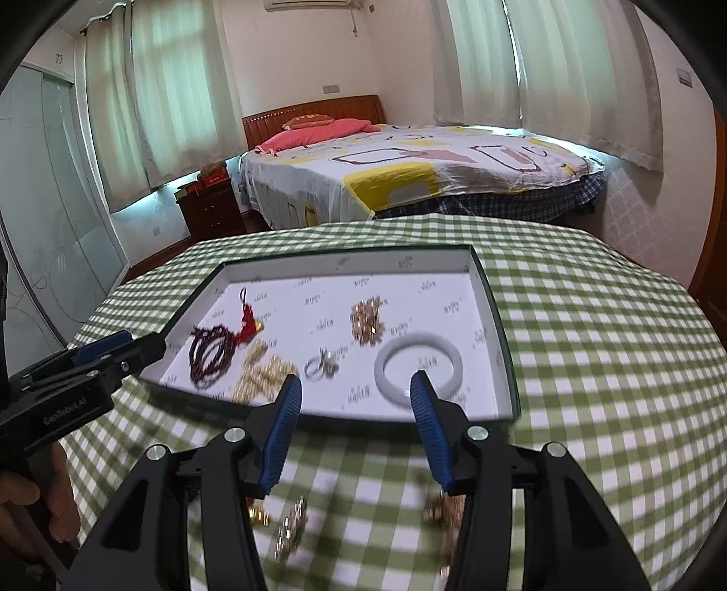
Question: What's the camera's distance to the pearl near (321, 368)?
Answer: Approximately 23 centimetres.

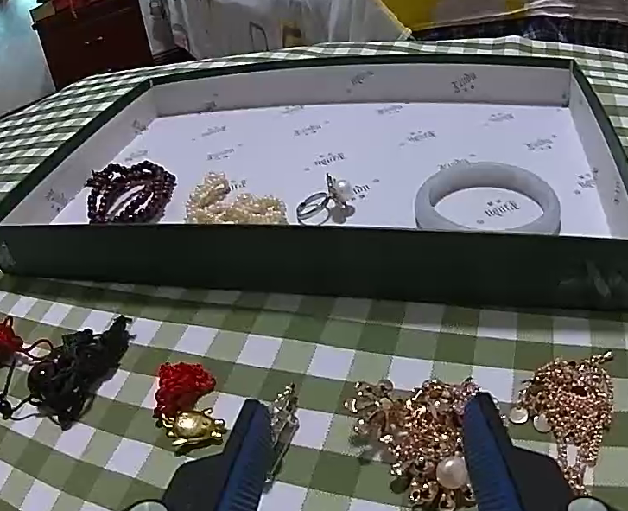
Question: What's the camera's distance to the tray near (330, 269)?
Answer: Approximately 20 centimetres.

